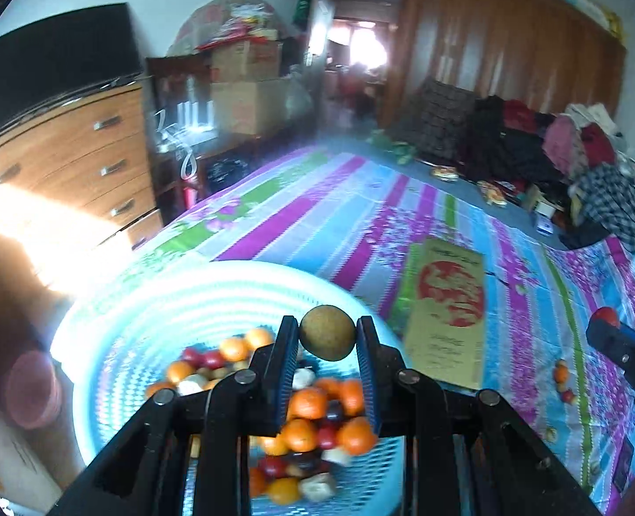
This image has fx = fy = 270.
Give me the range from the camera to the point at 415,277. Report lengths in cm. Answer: 37.5 centimeters.
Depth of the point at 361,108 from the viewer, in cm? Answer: 216.3 centimeters.
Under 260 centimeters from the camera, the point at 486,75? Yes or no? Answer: Yes.
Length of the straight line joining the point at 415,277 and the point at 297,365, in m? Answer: 0.207 meters.
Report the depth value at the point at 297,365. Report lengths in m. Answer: 0.337 meters.
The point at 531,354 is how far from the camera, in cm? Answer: 41.7 centimeters.
